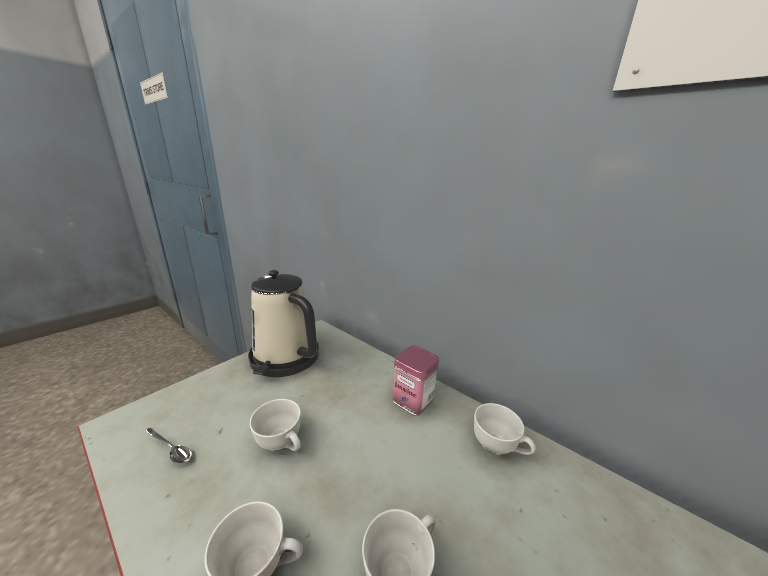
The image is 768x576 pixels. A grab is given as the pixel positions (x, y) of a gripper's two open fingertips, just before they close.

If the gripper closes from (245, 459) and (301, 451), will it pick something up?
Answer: No

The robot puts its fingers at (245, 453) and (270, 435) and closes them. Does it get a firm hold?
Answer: Yes

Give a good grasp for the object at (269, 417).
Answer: [[256, 453], [302, 428]]

